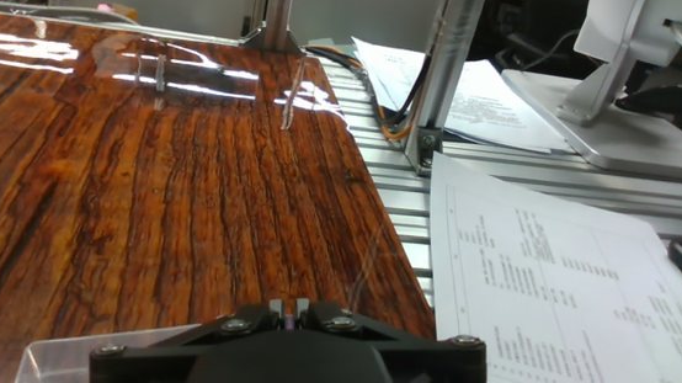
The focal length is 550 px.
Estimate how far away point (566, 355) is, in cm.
35.9
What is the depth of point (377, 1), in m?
2.112
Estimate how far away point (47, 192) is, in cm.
40.9
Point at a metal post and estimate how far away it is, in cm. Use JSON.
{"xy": [449, 52], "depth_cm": 52.1}
